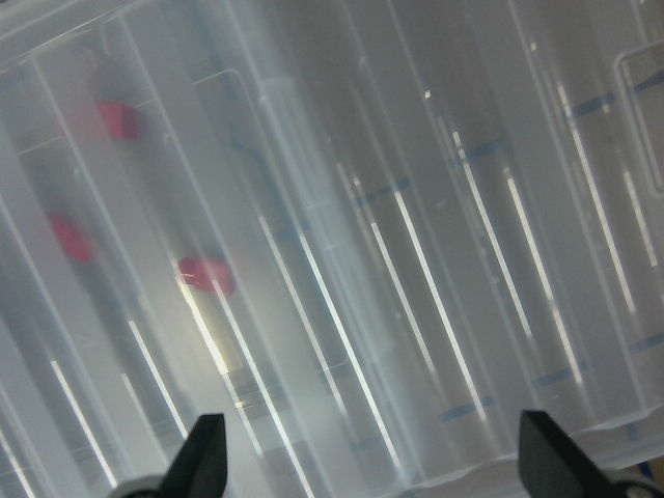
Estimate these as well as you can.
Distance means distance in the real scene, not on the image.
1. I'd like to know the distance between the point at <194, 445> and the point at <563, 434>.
Looks like 9.8cm.
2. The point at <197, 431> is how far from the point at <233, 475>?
That's roughly 28.3cm.
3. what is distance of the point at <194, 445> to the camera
Around 12.4cm.
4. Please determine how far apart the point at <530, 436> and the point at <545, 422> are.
The distance is about 0.8cm.
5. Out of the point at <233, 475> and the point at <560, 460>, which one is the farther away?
The more distant is the point at <233, 475>.
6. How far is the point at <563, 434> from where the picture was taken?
It's 12.8cm away.
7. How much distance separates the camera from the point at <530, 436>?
It's about 13.8cm away.
